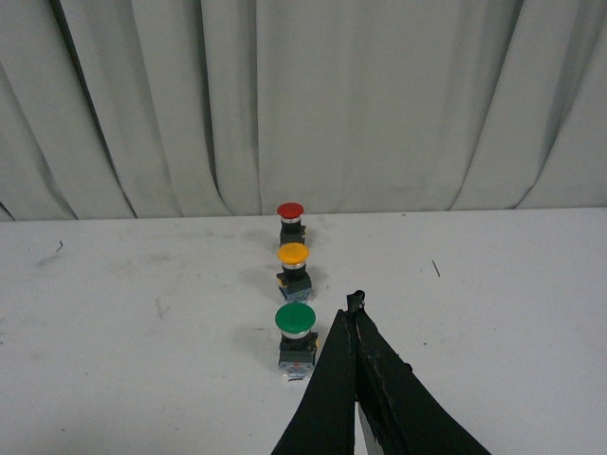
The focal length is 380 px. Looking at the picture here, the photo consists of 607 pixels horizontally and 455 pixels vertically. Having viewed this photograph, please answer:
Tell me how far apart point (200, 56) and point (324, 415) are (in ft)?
1.779

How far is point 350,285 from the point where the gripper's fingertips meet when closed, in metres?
0.415

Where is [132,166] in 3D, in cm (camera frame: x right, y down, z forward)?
(-27.6, -10.6, 60.3)

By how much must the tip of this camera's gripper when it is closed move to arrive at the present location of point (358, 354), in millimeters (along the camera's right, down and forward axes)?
(4, 3, -21)

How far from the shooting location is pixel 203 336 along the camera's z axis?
1.438 feet

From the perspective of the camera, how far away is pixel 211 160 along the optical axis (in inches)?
23.79

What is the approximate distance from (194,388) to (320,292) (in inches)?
7.60

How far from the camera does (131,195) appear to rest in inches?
25.27

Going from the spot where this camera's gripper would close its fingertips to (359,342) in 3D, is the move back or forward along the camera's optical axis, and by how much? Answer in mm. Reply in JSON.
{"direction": "back", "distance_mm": 18}

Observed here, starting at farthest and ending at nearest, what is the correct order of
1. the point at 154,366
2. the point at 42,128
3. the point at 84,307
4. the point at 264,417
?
the point at 42,128 → the point at 84,307 → the point at 154,366 → the point at 264,417

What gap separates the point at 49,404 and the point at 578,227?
30.20 inches

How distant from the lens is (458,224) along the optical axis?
0.636m

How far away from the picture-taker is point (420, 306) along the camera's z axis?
0.471 meters

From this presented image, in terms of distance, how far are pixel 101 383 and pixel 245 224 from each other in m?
0.334

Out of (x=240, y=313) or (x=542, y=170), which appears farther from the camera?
(x=542, y=170)

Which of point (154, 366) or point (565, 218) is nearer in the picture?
point (154, 366)

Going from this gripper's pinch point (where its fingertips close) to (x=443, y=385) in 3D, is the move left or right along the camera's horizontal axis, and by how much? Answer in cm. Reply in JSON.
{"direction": "right", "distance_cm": 13.1}

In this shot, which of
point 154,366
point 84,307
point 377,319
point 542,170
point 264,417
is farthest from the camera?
point 542,170

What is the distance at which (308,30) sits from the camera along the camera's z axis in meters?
0.488

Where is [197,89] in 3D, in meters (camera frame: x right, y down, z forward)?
(-0.150, -0.201, 0.529)

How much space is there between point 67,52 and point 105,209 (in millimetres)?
255

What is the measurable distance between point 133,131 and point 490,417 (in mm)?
583

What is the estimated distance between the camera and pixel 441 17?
477 mm

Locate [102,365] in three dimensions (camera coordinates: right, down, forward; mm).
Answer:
(-218, 144, 405)

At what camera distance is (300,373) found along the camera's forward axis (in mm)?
381

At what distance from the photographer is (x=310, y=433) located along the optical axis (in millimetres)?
61
